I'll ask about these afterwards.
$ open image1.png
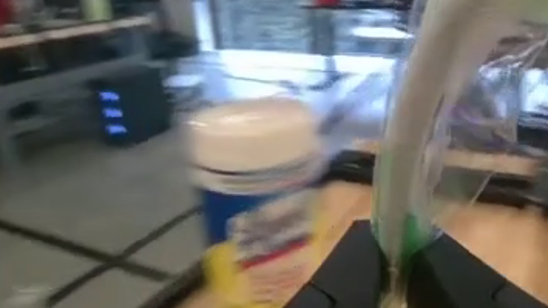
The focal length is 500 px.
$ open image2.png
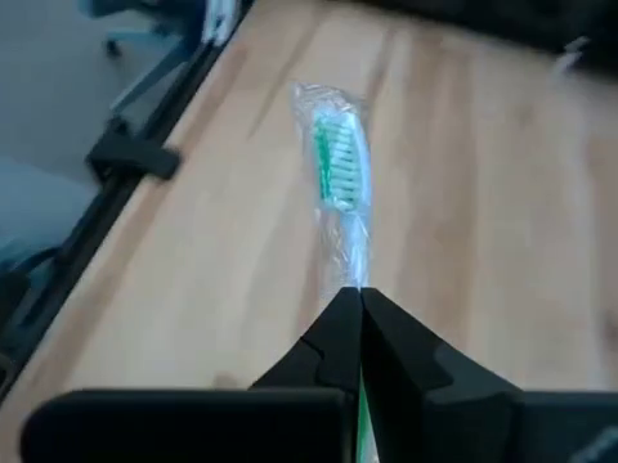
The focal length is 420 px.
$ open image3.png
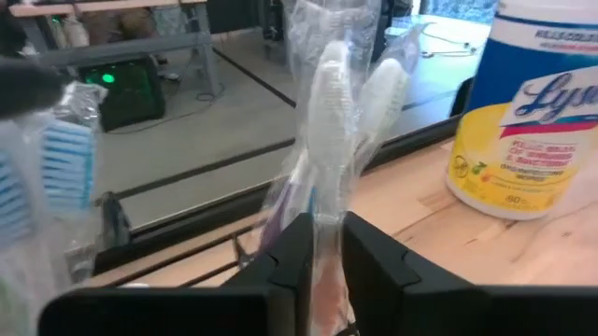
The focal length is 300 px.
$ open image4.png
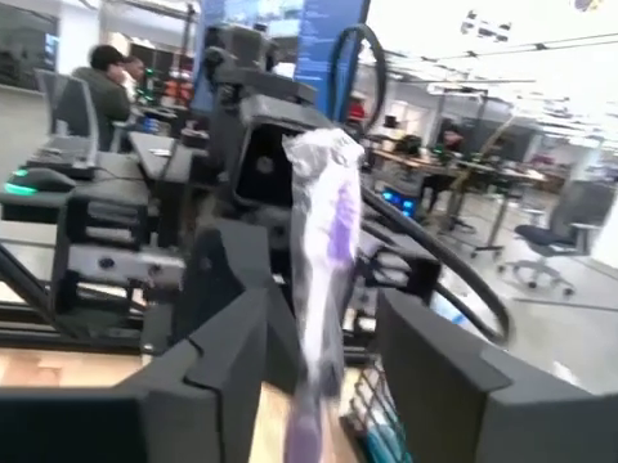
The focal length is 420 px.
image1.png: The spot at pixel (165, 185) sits 3.15 m from the camera.
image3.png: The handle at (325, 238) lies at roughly 0.10 m from the camera.
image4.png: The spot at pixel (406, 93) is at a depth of 5.11 m.
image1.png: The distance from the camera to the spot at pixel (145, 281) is 2.19 m.
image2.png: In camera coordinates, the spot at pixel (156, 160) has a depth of 0.29 m.
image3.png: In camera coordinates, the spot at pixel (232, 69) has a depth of 3.64 m.
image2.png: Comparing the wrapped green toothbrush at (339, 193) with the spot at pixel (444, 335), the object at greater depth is the spot at pixel (444, 335).
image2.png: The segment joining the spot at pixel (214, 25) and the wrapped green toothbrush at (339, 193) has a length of 0.32 m.
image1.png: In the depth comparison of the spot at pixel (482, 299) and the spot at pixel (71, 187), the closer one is the spot at pixel (482, 299).
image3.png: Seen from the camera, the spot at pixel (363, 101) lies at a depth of 0.11 m.
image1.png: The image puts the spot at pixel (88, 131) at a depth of 4.31 m.
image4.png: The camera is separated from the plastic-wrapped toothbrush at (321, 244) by 0.12 m.
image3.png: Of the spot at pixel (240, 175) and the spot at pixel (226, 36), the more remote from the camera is the spot at pixel (226, 36).
